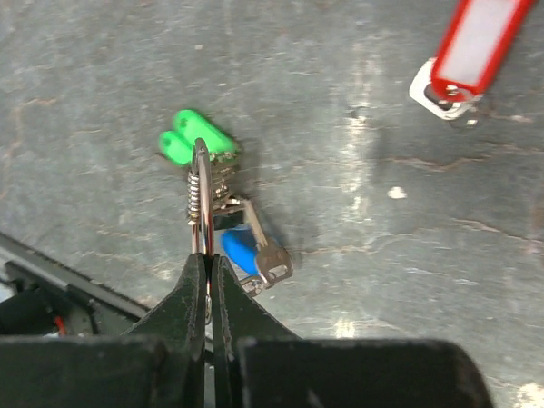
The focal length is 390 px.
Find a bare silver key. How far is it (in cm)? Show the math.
Position in the image: (272, 259)
Opposite edges: (242, 200), (281, 279)
Size in the image = √((281 − 242)² + (279 − 200)²) = 88 px
Real size ≈ 5.2 cm
Distance from the camera = focal length × real size ÷ size in the image = 390 × 5.2 ÷ 88 = 23.0 cm
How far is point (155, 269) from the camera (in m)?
0.332
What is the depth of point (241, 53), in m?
0.210
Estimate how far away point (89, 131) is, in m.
0.321
